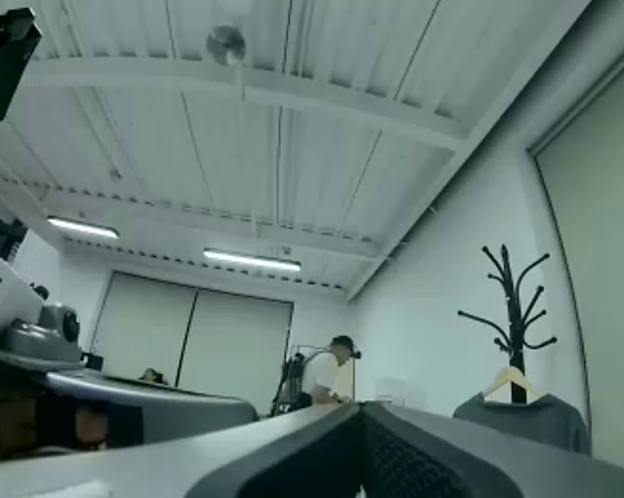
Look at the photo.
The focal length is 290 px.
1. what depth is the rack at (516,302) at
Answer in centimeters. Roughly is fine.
Maybe 88 centimeters.
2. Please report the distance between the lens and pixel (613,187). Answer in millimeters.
The depth is 851 millimeters.
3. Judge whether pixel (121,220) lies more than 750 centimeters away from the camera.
No.
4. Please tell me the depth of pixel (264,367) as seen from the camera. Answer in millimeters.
Its depth is about 4690 millimeters.
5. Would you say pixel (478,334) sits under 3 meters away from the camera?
Yes.
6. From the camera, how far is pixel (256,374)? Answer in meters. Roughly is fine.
4.63 meters.
